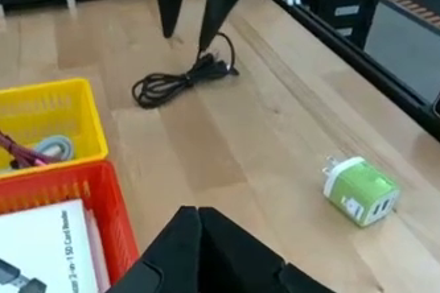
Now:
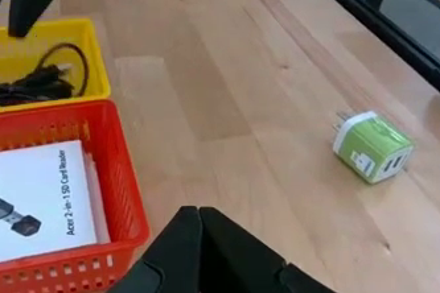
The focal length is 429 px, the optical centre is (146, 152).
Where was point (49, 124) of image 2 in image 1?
[51, 186]
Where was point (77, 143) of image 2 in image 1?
[78, 202]
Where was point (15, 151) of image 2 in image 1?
[19, 213]
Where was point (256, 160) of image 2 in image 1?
[251, 208]
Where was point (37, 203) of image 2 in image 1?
[42, 266]
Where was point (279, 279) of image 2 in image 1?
on the gripper
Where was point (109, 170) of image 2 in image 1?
[109, 228]
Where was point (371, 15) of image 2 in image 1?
[356, 54]
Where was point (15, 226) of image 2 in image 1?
[22, 290]
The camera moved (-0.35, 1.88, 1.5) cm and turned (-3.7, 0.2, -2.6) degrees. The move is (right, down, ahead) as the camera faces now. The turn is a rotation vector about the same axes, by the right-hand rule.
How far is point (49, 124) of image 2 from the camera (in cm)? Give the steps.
Match in image 1: (51, 186)
Lens distortion: small
Without the rotation = (51, 186) rotated by (3.7, -0.2, 2.6) degrees = (49, 154)
Shift in y = 154 − 124 = 30 px
Pixels from centre = 154 − 152 = 2 px
Depth = (focal length × move down − pixels from centre × move ahead) / shift = (429 × 1.88 − 2 × 1.5) / 30 = (806.52 − 3) / 30 = 803.52 / 30 = 26.8 cm
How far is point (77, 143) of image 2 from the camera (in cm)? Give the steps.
Match in image 1: (78, 202)
Lens distortion: small
Without the rotation = (78, 202) rotated by (3.7, -0.2, 2.6) degrees = (75, 171)
Shift in y = 171 − 143 = 28 px
Pixels from centre = 171 − 152 = 19 px
Depth = (focal length × move down − pixels from centre × move ahead) / shift = (429 × 1.88 − 19 × 1.5) / 28 = (806.52 − 28.5) / 28 = 778.02 / 28 = 27.8 cm
